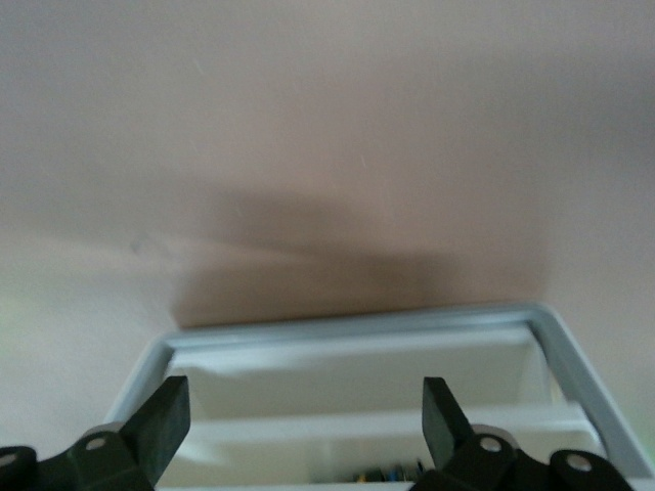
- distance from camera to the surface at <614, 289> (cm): 26
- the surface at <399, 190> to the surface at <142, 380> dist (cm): 21
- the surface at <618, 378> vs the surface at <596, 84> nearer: surface at <596, 84>
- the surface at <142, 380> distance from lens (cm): 26
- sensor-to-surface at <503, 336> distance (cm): 26
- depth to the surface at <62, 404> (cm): 37
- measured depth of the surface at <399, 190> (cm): 23
